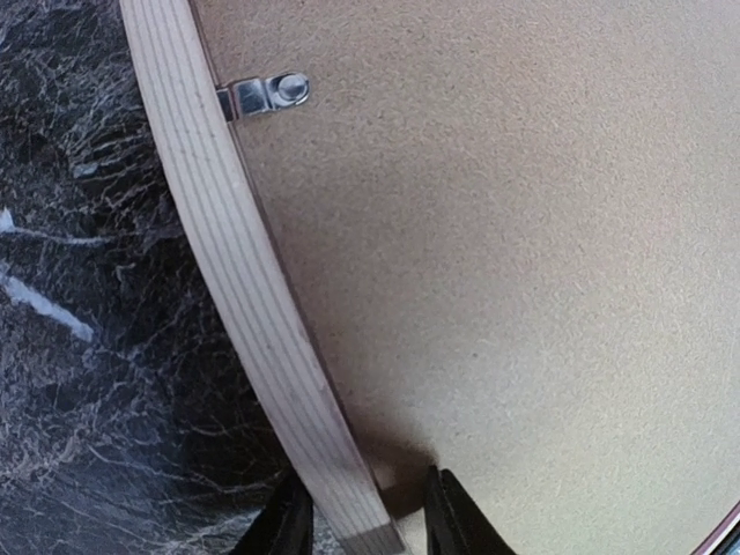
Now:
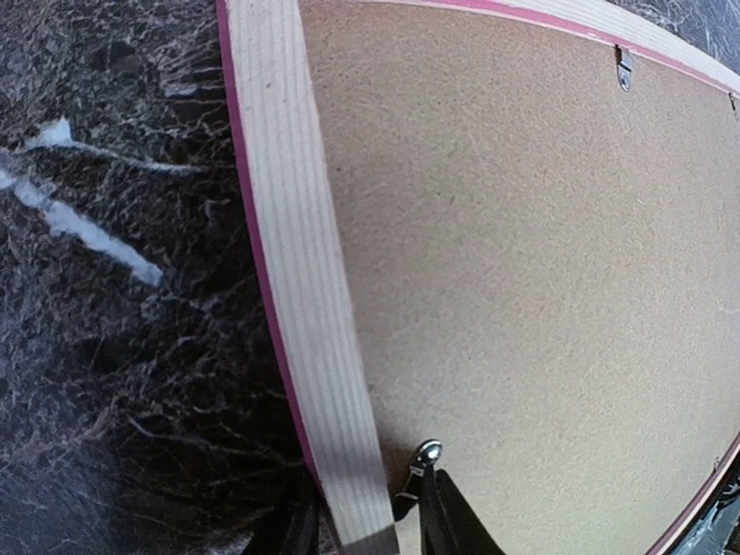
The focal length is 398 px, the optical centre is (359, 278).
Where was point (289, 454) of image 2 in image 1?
[222, 483]
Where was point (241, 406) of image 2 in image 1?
[173, 440]
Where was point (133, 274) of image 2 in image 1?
[72, 332]
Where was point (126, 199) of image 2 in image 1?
[58, 271]
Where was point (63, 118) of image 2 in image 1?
[5, 209]
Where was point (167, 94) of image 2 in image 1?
[75, 176]
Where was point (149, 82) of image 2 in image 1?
[61, 167]
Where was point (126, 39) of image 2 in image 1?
[40, 131]
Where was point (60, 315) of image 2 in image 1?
[28, 366]
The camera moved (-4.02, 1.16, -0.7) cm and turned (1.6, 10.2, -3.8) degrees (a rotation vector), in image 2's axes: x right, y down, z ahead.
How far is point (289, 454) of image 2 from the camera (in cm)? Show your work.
In image 1: (222, 483)
Lens distortion: too large to triangulate
Depth: about 9.3 cm
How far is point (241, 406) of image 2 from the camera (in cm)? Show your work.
In image 1: (173, 440)
Lens distortion: too large to triangulate
Depth: about 8.7 cm
